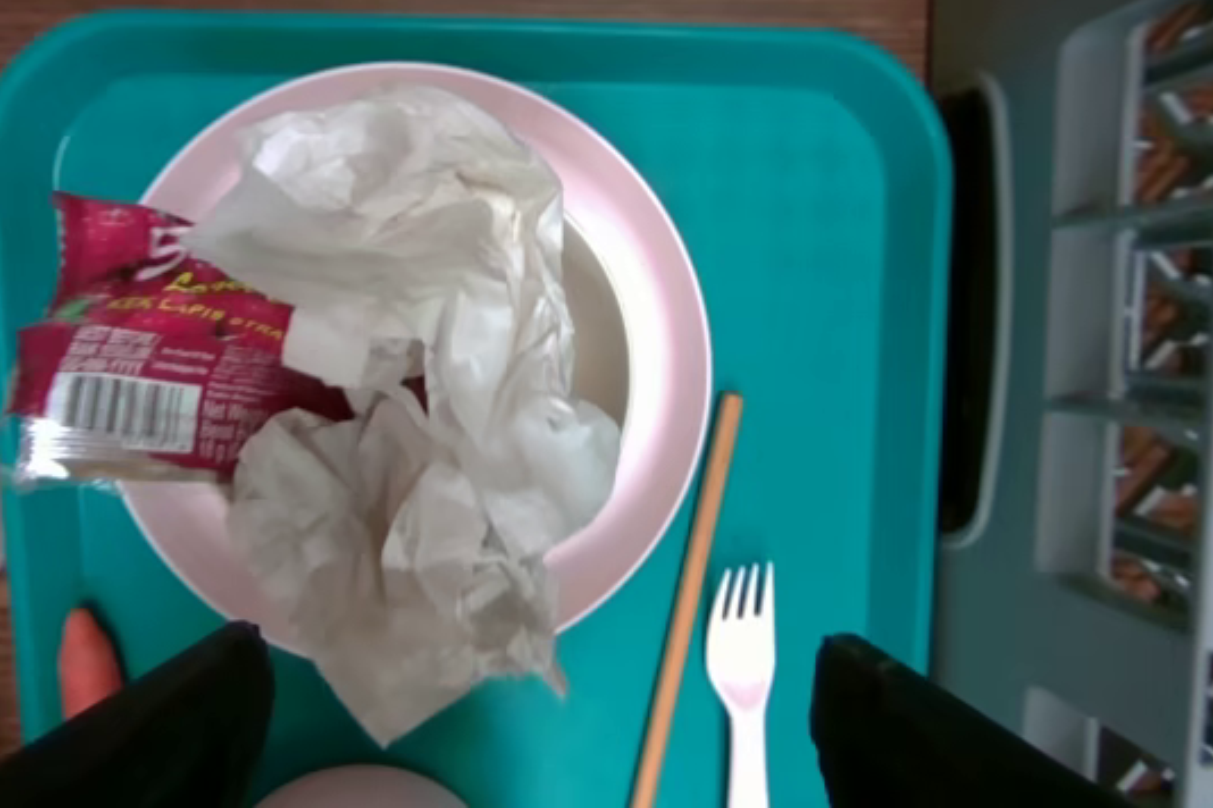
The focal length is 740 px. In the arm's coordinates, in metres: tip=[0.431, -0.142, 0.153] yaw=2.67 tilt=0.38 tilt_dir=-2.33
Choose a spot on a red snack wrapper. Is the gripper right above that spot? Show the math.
Red snack wrapper: at (151, 384)
Where the gripper would land: (505, 527)
Error right in the picture: about -0.079 m
Error up in the picture: about 0.029 m
Picture right, in the arm's axes = (cos(yaw), sin(yaw)) = (cos(2.67), sin(2.67)) = (-0.891, 0.454)
Picture up, in the arm's axes = (-sin(yaw), cos(yaw)) = (-0.454, -0.891)
Move = error right * picture right + error up * picture up = -0.079 * (-0.891, 0.454) + 0.029 * (-0.454, -0.891) = (0.057, -0.062) m
Goal = tip + move = (0.431, -0.142) + (0.057, -0.062) = (0.488, -0.204) m
Length of the move = sqrt(0.057^2 + (-0.062)^2) = 0.084 m
Lined up (within 0.02 m)? 0.084 >= 0.02, so no
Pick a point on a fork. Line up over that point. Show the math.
Fork: at (741, 618)
Where the gripper would land: (505, 527)
Error right in the picture: about 0.087 m
Error up in the picture: about -0.054 m
Picture right, in the arm's axes = (cos(yaw), sin(yaw)) = (cos(2.67), sin(2.67)) = (-0.891, 0.454)
Picture up, in the arm's axes = (-sin(yaw), cos(yaw)) = (-0.454, -0.891)
Move = error right * picture right + error up * picture up = 0.087 * (-0.891, 0.454) + (-0.054) * (-0.454, -0.891) = (-0.053, 0.088) m
Goal = tip + move = (0.431, -0.142) + (-0.053, 0.088) = (0.378, -0.054) m
Length of the move = sqrt((-0.053)^2 + 0.088^2) = 0.103 m
Lined up to begin with (within 0.02 m)? 0.103 >= 0.02, so no
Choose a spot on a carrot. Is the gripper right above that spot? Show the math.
Carrot: at (91, 679)
Where the gripper would land: (505, 527)
Error right in the picture: about -0.124 m
Error up in the picture: about -0.068 m
Picture right, in the arm's axes = (cos(yaw), sin(yaw)) = (cos(2.67), sin(2.67)) = (-0.891, 0.454)
Picture up, in the arm's axes = (-sin(yaw), cos(yaw)) = (-0.454, -0.891)
Move = error right * picture right + error up * picture up = -0.124 * (-0.891, 0.454) + (-0.068) * (-0.454, -0.891) = (0.141, 0.004) m
Goal = tip + move = (0.431, -0.142) + (0.141, 0.004) = (0.572, -0.138) m
Length of the move = sqrt(0.141^2 + 0.004^2) = 0.141 m
Lined up (within 0.02 m)? 0.141 >= 0.02, so no
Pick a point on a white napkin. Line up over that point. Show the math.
White napkin: at (385, 221)
Where the gripper would land: (505, 527)
Error right in the picture: about -0.026 m
Error up in the picture: about 0.066 m
Picture right, in the arm's axes = (cos(yaw), sin(yaw)) = (cos(2.67), sin(2.67)) = (-0.891, 0.454)
Picture up, in the arm's axes = (-sin(yaw), cos(yaw)) = (-0.454, -0.891)
Move = error right * picture right + error up * picture up = -0.026 * (-0.891, 0.454) + 0.066 * (-0.454, -0.891) = (-0.007, -0.071) m
Goal = tip + move = (0.431, -0.142) + (-0.007, -0.071) = (0.424, -0.213) m
Length of the move = sqrt((-0.007)^2 + (-0.071)^2) = 0.071 m
Lined up to begin with (within 0.02 m)? 0.071 >= 0.02, so no
